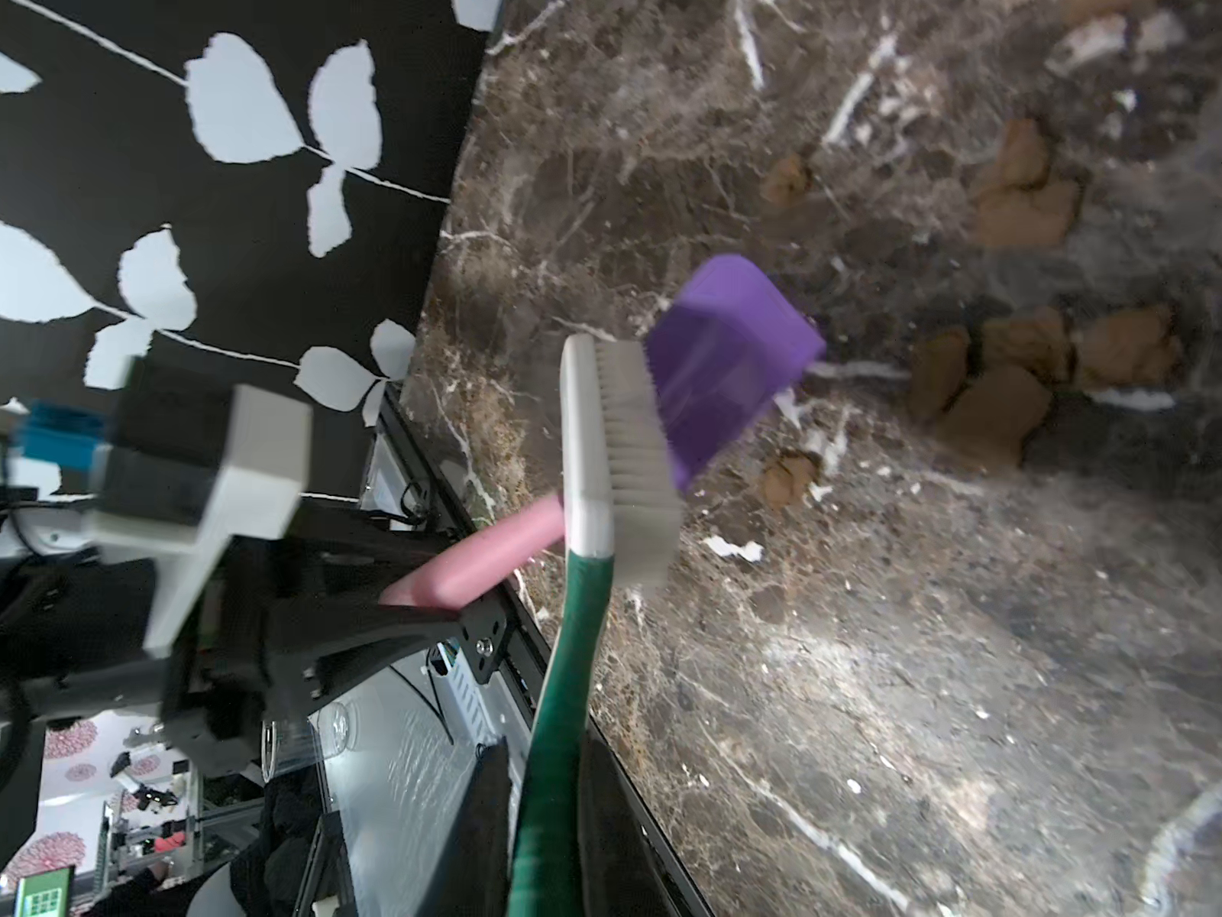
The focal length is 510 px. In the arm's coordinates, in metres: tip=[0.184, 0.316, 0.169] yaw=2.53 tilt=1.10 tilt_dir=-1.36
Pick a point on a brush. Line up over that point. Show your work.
Brush: at (570, 626)
Where the gripper would land: (900, 678)
Error right in the image ≈ -0.003 m
Error up in the image ≈ 0.022 m
Image right, in the arm's axes = (cos(yaw), sin(yaw)) = (cos(2.53), sin(2.53)) = (-0.819, 0.574)
Image up, in the arm's axes = (-sin(yaw), cos(yaw)) = (-0.574, -0.819)
Move = error right × image right + error up × image up = -0.003 × (-0.819, 0.574) + 0.022 × (-0.574, -0.819) = (-0.010, -0.020) m
New position = tip + move = (0.184, 0.316) + (-0.010, -0.020) = (0.174, 0.296) m
Distance to move = √((-0.010)² + (-0.020)²) = 0.022 m
Already lined up (within 0.02 m)? 0.022 ≥ 0.02, so no
